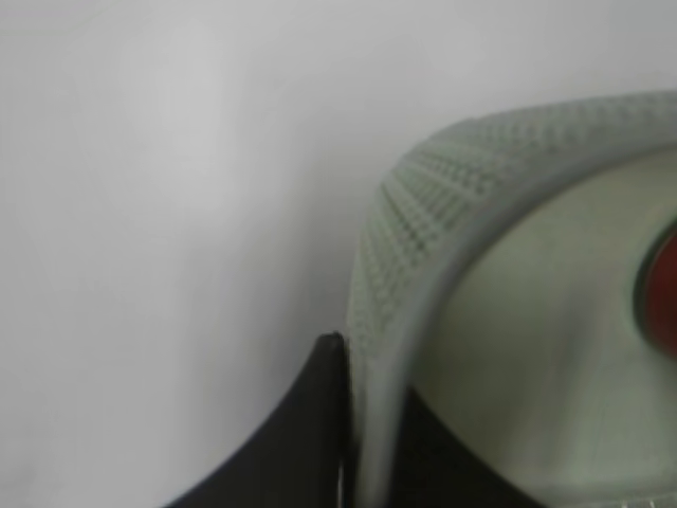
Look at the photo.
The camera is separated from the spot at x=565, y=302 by 170 mm.
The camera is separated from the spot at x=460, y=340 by 167 mm.
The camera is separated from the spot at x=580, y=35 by 238 mm.
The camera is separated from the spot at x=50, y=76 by 209 mm.
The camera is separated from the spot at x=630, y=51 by 241 mm.
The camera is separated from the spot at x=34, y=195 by 217 mm.
